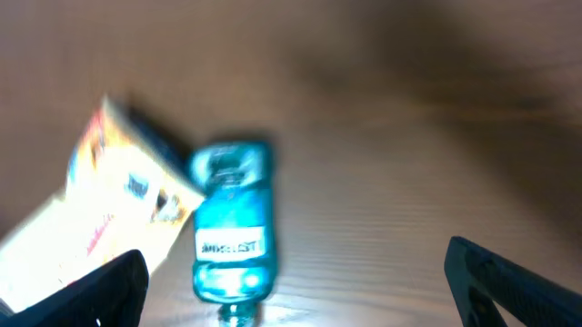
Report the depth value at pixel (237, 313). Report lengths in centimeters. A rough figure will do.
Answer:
25cm
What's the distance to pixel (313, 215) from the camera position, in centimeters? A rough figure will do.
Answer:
28cm
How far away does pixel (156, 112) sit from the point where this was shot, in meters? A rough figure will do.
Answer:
0.30m
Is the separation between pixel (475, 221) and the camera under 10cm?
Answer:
no
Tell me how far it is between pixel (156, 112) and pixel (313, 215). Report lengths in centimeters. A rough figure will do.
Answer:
19cm
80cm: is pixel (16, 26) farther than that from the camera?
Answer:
no
